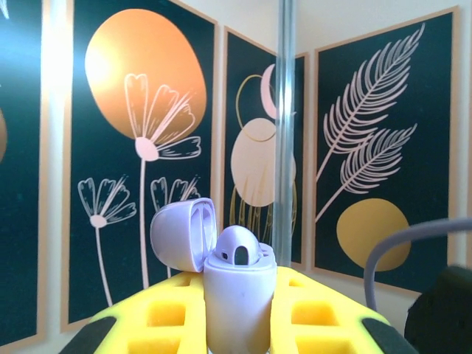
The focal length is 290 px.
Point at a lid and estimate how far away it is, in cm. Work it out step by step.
Pixel: (184, 232)
Edge pixels: (183, 201), (183, 271)
Apparent span = 271 - 201 = 70 px
Real span: about 2.0 cm
Distance = focal length * real span / apparent span = 290 * 2.0 / 70 = 8.3 cm
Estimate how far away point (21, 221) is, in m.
0.42
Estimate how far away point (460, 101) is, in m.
0.60
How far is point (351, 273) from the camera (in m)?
0.75
